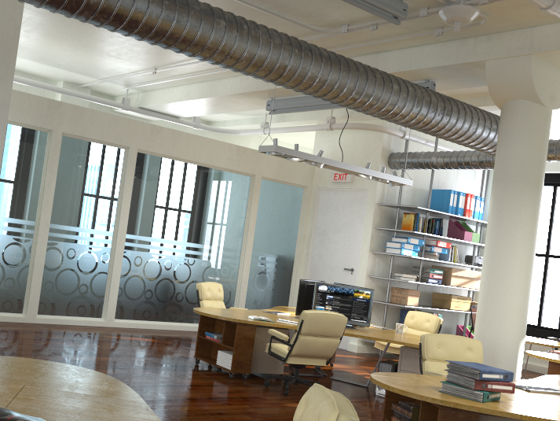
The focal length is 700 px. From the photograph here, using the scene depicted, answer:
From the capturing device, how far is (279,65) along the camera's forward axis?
23.4ft

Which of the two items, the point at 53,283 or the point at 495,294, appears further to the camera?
the point at 53,283

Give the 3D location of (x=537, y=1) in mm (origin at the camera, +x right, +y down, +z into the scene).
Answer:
(2129, -1781, 6613)

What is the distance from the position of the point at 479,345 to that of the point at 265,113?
26.9 feet

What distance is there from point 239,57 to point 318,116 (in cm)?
741

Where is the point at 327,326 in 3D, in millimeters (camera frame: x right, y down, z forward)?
(519, 1309, 8239)

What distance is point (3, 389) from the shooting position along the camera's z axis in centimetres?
319

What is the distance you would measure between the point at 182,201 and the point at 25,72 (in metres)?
4.08

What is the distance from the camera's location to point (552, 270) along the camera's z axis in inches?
823

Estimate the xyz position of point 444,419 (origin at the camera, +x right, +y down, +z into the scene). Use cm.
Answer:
(112, 145, 526)

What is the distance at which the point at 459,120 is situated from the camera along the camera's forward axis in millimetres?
9305

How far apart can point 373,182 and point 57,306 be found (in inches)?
249

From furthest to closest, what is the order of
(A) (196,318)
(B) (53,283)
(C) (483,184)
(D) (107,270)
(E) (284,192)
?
(C) (483,184) → (E) (284,192) → (A) (196,318) → (D) (107,270) → (B) (53,283)

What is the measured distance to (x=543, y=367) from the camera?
1502cm

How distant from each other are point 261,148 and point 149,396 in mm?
3802

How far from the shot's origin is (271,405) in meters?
7.51

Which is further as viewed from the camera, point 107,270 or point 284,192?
point 284,192

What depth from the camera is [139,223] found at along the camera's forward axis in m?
11.8

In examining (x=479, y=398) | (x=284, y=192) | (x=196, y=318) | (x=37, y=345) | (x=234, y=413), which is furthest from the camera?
(x=284, y=192)

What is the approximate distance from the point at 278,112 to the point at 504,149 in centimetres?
396

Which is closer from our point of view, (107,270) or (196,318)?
(107,270)

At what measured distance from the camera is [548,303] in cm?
2086

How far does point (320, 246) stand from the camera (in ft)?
47.2
